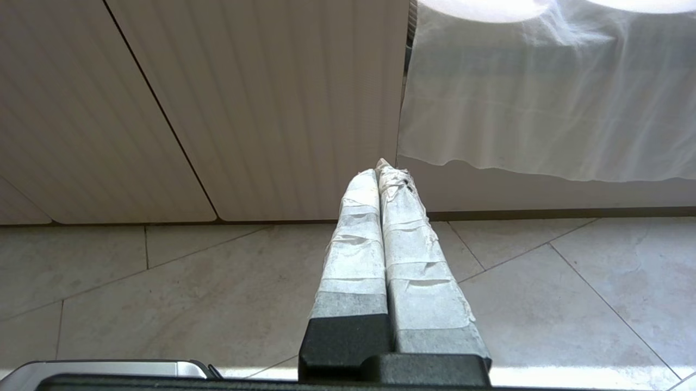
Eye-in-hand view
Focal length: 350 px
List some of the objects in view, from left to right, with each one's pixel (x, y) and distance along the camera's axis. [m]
white ribbed cabinet: [115, 111]; 0.607 m
sheer white curtain: [604, 90]; 0.577 m

